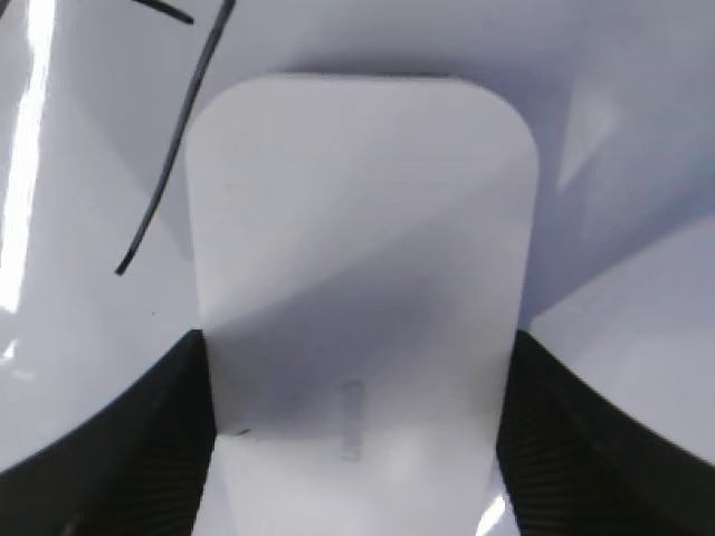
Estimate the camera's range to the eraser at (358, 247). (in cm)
10.1

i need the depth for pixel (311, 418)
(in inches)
4.5

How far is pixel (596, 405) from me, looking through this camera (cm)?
8.7

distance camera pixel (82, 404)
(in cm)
17.7

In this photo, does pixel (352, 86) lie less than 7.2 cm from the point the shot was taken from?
No.

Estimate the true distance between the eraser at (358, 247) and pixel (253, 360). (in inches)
1.3

